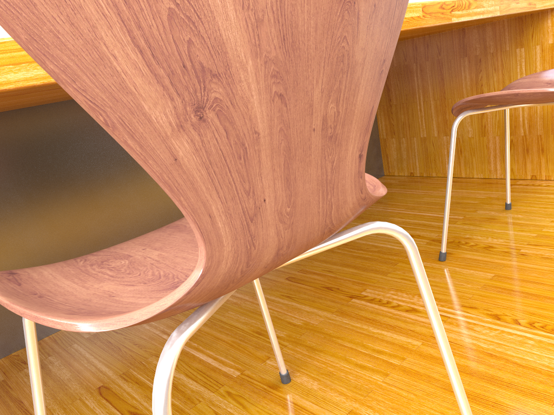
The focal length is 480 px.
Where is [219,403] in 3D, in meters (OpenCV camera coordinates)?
(-0.10, 0.34, 0.83)

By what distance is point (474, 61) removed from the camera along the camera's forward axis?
1.71 m

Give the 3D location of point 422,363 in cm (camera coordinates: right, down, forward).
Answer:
(25, 27, 83)

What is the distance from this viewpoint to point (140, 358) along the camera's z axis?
1.03 metres

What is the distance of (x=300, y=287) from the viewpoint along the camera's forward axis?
1215mm

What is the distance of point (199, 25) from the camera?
10.9 inches

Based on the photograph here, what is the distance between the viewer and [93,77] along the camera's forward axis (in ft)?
0.82

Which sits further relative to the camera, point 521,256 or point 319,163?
point 521,256

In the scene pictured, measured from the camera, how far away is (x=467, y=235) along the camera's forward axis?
133 cm

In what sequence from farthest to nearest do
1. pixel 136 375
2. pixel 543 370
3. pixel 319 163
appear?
pixel 136 375 → pixel 543 370 → pixel 319 163

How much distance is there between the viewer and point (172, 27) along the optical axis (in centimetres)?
27

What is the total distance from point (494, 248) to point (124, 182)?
3.26 feet

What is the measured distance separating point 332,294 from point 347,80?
2.71ft

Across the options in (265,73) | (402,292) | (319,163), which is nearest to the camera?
(265,73)

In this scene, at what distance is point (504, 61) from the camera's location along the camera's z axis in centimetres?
164

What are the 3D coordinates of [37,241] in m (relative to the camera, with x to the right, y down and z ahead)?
(-0.59, 0.08, 1.18)

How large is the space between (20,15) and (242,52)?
0.12m

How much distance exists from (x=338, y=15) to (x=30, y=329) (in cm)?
45

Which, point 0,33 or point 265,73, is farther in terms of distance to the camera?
point 0,33

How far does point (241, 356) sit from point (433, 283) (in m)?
0.47

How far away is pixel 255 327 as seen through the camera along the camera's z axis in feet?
3.48

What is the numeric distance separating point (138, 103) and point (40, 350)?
1081 mm

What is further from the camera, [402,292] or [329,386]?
[402,292]
